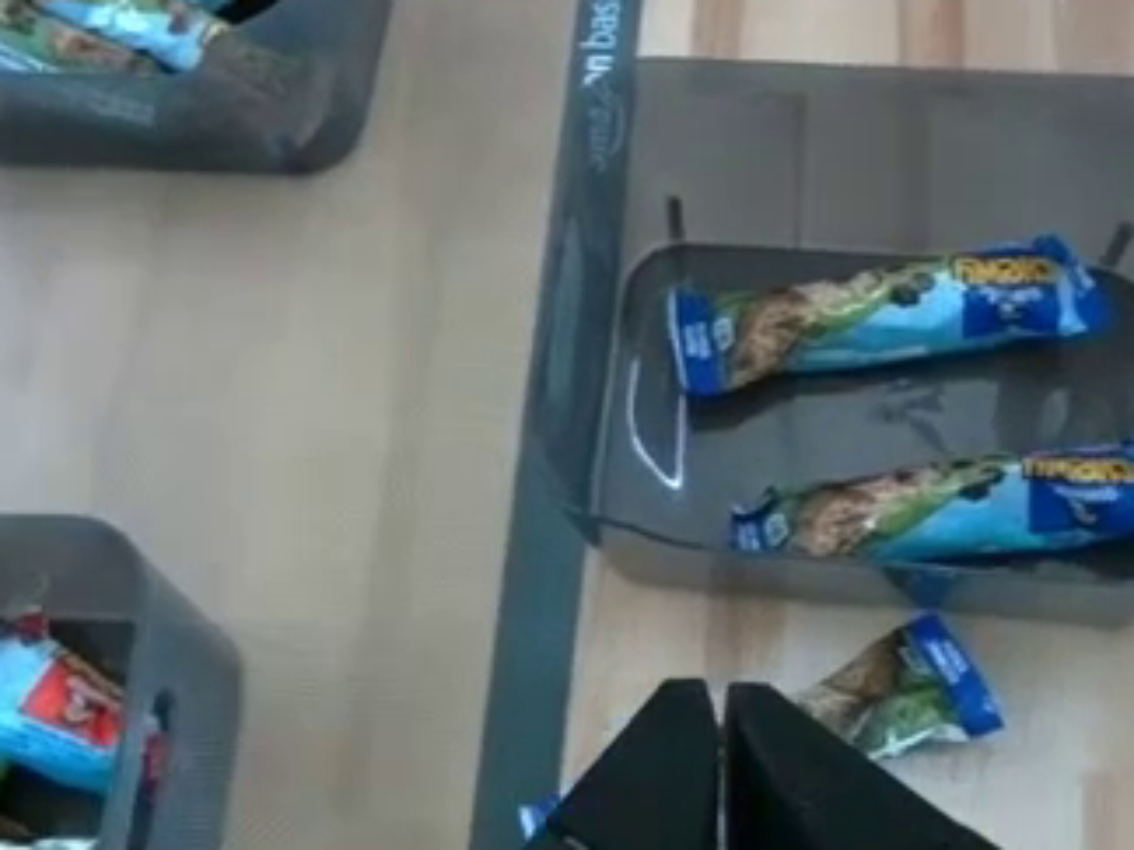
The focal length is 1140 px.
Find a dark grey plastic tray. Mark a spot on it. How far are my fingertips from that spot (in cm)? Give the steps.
Where the fingertips would meet: at (716, 730), depth ≈ 11.0 cm
Dark grey plastic tray: at (806, 173), depth ≈ 37.2 cm
Ahead = object depth - fingertip depth = 37.2 - 11.0 = 26.2 cm
Right of the fingertips ≈ 5.4 cm
Down from the fingertips ≈ -13.7 cm
Total distance = √(ahead² + right² + down²) = √(26.2² + 5.4² + (-13.7)²) = 30.1 cm
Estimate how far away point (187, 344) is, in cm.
39.3
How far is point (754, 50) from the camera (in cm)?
41.2
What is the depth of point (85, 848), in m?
0.31
